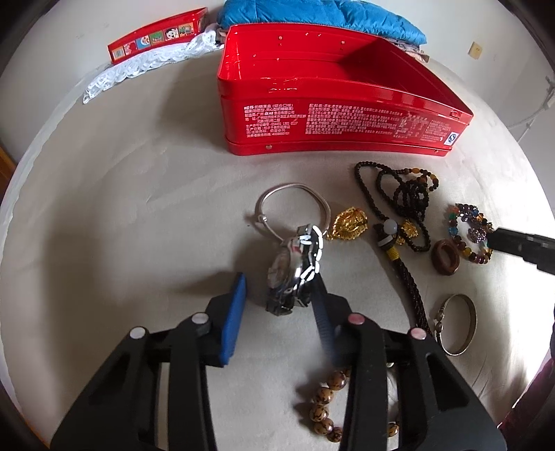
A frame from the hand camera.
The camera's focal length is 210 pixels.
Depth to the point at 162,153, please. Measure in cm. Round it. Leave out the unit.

16

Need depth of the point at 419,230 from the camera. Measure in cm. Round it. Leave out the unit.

14

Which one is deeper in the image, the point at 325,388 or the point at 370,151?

point at 370,151

